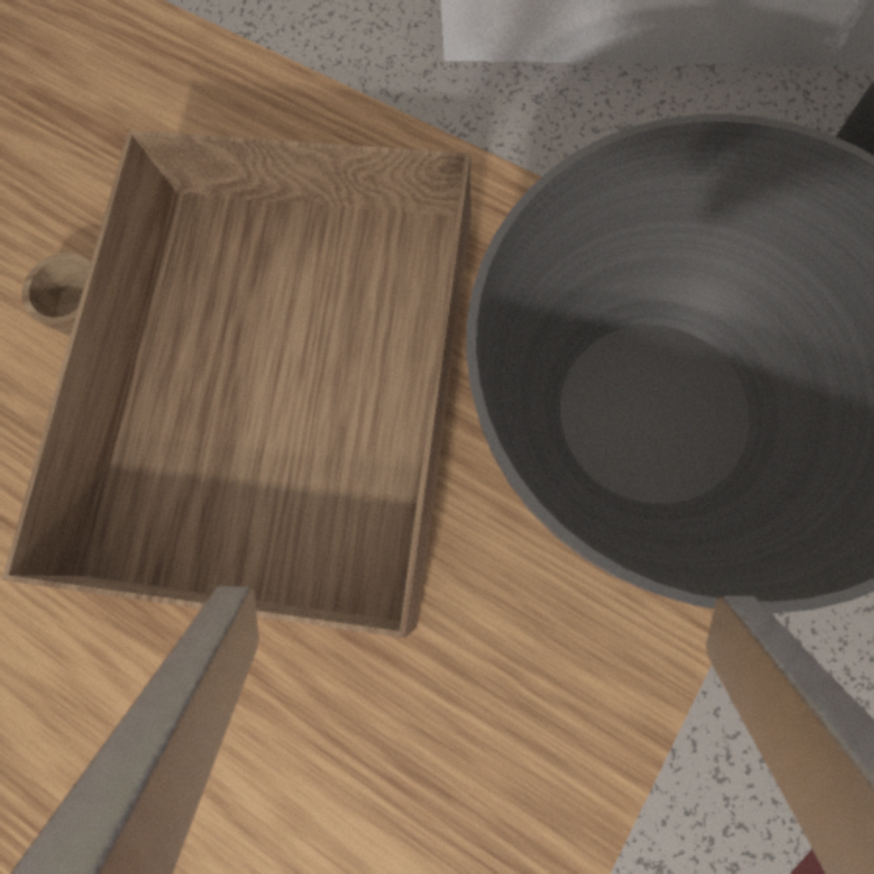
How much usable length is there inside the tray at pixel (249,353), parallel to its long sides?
about 20 cm
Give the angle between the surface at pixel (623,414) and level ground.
about 0 degrees
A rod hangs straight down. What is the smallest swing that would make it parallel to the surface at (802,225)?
about 18 degrees
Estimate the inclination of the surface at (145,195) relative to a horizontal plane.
about 90 degrees
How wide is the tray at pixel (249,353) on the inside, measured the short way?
about 16 cm
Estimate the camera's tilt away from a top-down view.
about 14 degrees
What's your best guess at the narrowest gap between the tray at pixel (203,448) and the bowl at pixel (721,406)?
about 2 cm
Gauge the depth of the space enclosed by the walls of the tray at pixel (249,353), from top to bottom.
about 5 cm
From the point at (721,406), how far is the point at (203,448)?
about 25 cm
